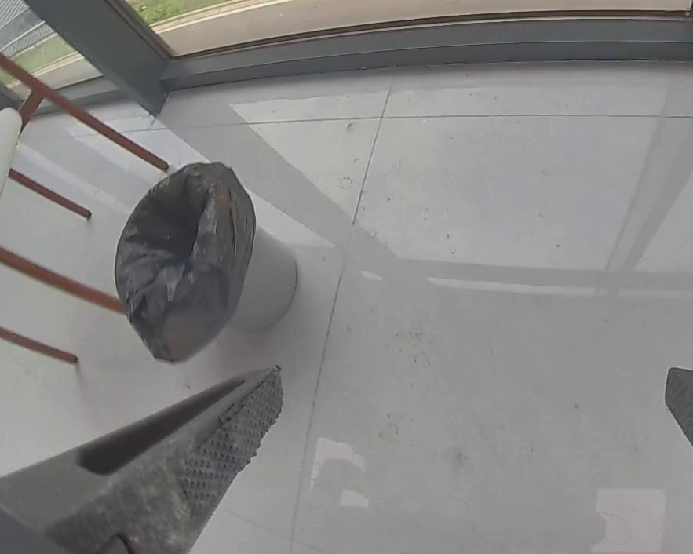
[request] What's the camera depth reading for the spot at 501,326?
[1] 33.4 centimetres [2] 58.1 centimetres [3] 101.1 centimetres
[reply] 2
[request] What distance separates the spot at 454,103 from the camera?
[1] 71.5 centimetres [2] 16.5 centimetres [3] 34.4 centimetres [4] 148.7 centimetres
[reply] 1
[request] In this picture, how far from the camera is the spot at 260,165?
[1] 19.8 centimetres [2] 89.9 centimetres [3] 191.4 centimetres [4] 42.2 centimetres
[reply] 2
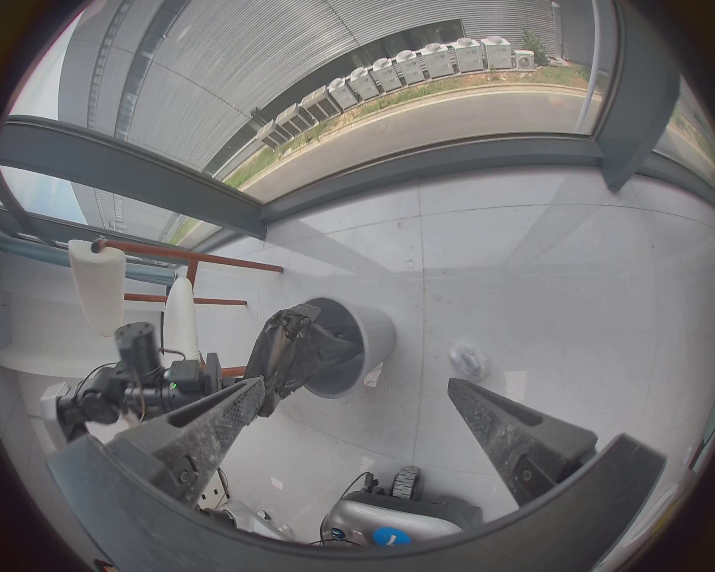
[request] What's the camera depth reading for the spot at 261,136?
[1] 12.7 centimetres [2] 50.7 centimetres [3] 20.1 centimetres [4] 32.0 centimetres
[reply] 2
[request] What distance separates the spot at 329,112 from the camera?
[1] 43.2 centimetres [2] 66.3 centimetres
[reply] 1
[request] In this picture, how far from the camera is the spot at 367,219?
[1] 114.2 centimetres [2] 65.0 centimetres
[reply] 2
